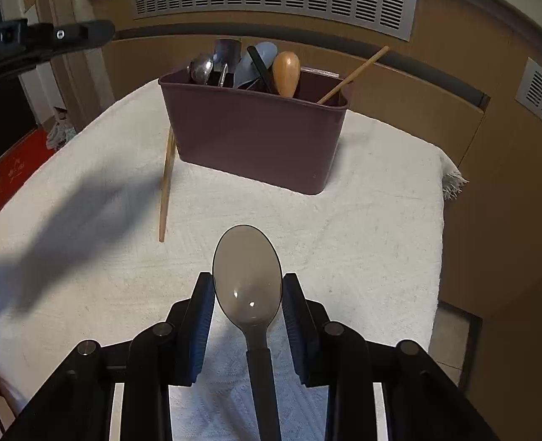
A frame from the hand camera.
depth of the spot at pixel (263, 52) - 9.1 inches
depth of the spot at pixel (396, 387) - 2.4 inches
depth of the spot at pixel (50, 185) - 10.3 inches
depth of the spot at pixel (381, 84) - 13.5 inches
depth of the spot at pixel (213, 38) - 16.0 inches
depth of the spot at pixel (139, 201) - 9.9 inches
